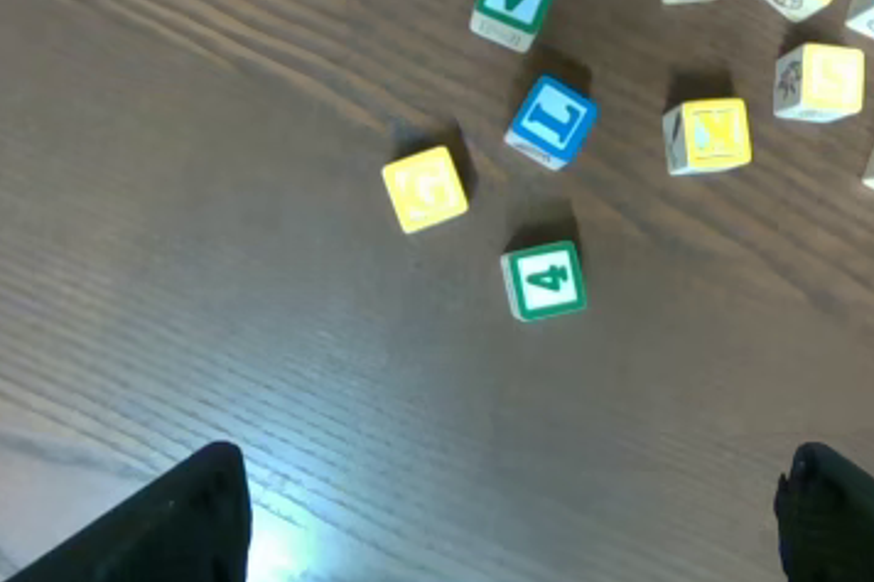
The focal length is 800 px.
Question: What's the grasp width for the yellow cube @ (418, 178)? (Unit: m)
Answer: around 0.030 m

Question: Find the depth of the yellow cube @ (418, 178). (Unit: m)
Answer: around 0.346 m

